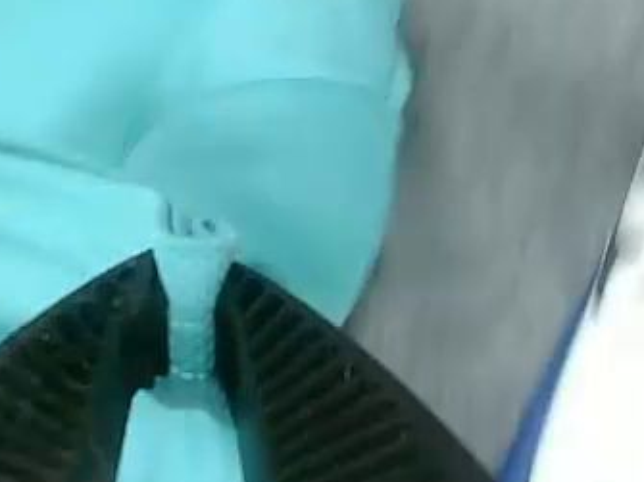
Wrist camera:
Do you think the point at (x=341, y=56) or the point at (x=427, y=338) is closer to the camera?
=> The point at (x=341, y=56)
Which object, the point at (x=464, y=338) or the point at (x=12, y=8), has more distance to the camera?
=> The point at (x=464, y=338)
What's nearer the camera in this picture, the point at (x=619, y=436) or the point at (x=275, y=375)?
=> The point at (x=275, y=375)
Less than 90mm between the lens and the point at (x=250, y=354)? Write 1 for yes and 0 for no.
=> 0
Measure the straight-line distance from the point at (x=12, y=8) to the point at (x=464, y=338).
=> Approximately 154mm
